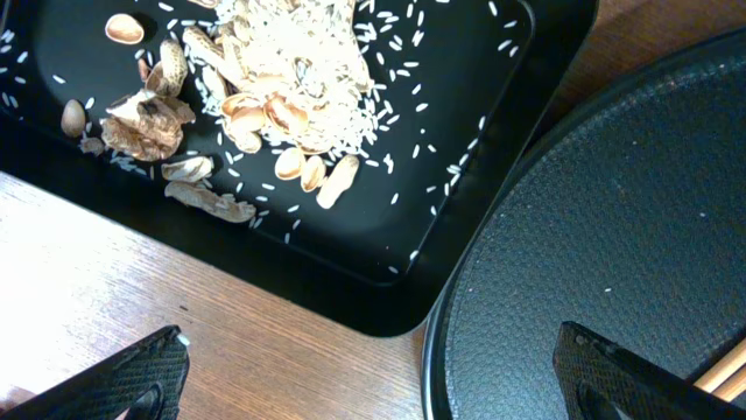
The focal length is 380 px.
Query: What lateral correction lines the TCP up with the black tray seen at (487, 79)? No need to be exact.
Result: right 6cm
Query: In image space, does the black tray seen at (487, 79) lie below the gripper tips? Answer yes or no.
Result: no
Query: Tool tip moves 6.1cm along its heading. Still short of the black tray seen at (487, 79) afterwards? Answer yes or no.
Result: yes
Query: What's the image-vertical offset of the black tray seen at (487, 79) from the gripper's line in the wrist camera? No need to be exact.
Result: up 5cm
